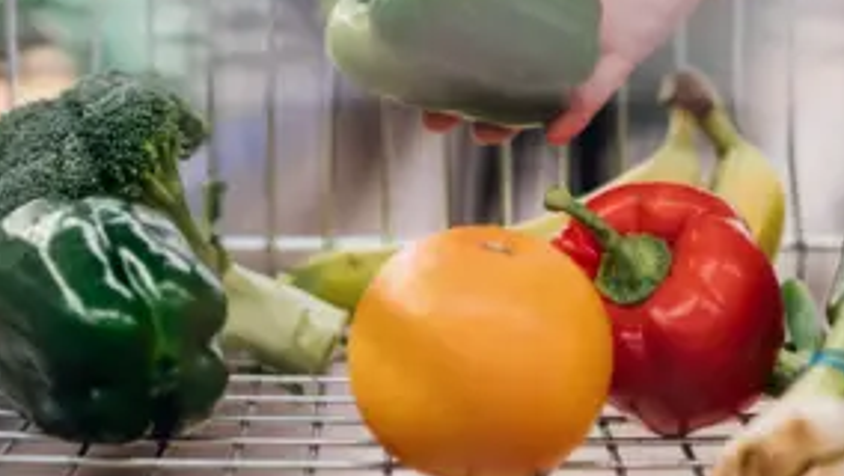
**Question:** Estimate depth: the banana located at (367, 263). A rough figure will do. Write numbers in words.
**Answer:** one hundred three centimetres

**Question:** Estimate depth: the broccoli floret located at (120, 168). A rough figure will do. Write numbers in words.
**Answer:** ninety-two centimetres

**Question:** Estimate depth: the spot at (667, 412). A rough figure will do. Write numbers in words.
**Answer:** eighty-eight centimetres

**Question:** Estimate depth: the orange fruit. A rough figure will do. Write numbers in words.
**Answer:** eighty-one centimetres

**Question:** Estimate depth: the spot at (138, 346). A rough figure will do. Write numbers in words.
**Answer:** eighty-three centimetres

